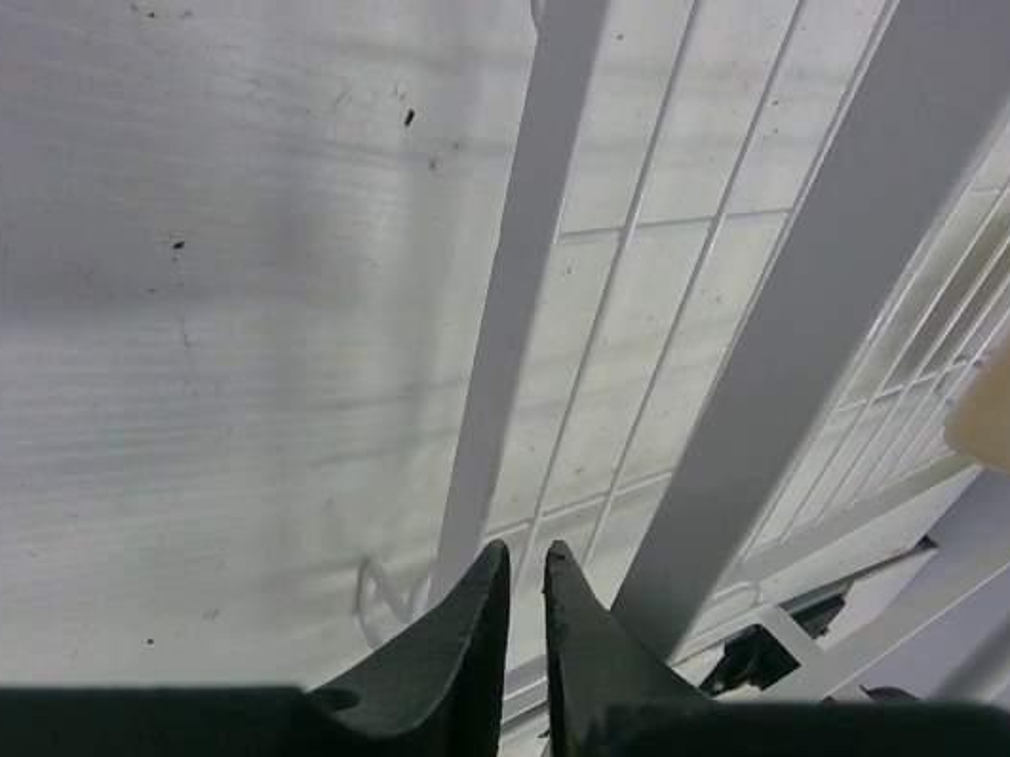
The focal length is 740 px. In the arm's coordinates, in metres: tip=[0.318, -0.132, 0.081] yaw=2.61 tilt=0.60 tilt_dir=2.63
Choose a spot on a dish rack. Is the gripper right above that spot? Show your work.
Dish rack: pixel (835, 286)
Going straight down, the gripper lands at: (360, 377)
Gap right in the image ≈ 0.035 m
Gap up in the image ≈ 0.071 m
Image right, in the arm's axes = (cos(yaw), sin(yaw)) = (cos(2.61), sin(2.61)) = (-0.862, 0.507)
Image up, in the arm's axes = (-sin(yaw), cos(yaw)) = (-0.507, -0.862)
Move = gap right × image right + gap up × image up = 0.035 × (-0.862, 0.507) + 0.071 × (-0.507, -0.862) = (-0.066, -0.043) m
Target = tip + move = (0.318, -0.132) + (-0.066, -0.043) = (0.252, -0.175) m
Length of the move = √((-0.066)² + (-0.043)²) = 0.079 m
Lined up (within 0.02 m)? 0.079 ≥ 0.02, so no
